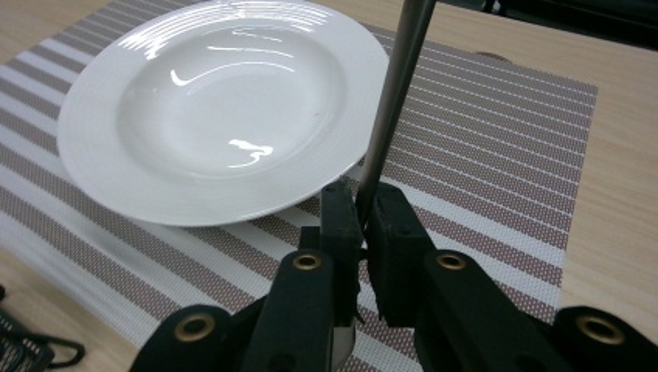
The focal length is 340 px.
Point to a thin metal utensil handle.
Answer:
[393,99]

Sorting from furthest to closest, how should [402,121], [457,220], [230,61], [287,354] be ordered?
1. [230,61]
2. [402,121]
3. [457,220]
4. [287,354]

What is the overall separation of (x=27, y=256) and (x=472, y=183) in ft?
0.878

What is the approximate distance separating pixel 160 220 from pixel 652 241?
26.1cm

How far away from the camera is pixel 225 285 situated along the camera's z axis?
18.0 centimetres

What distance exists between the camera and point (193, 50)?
10.37 inches

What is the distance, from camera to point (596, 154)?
0.220 m

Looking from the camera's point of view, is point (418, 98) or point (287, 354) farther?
point (418, 98)

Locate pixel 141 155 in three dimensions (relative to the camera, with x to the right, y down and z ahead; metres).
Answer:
(-0.115, -0.018, 0.207)

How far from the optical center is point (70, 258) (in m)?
0.191

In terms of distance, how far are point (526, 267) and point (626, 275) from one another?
0.050 meters

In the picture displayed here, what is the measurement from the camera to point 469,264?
0.223 ft

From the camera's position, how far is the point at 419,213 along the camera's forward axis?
0.199 m

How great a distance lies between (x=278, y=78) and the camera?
26.1 centimetres

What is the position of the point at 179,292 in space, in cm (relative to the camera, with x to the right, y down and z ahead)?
(-7.9, 5.7, 17.9)

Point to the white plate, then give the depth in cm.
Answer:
(210,109), 24.6 cm

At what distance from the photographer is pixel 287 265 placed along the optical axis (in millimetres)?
68

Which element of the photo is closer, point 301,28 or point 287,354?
point 287,354

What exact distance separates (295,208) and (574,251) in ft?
0.519
